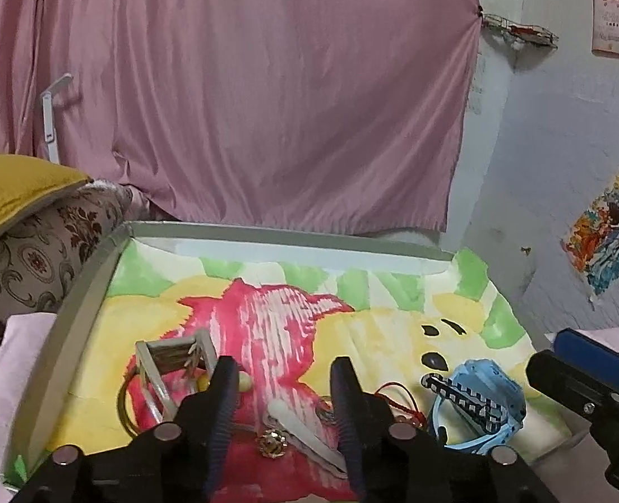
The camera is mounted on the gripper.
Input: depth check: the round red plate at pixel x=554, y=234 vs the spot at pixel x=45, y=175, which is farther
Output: I can't find the round red plate in this picture.
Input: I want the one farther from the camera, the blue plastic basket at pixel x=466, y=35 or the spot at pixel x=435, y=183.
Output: This image doesn't seem to have a blue plastic basket in it.
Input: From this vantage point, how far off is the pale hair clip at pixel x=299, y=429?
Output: 0.158 m.
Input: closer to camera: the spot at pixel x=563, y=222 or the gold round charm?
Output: The gold round charm.
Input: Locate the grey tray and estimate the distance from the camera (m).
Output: x=66, y=338, 0.157 m
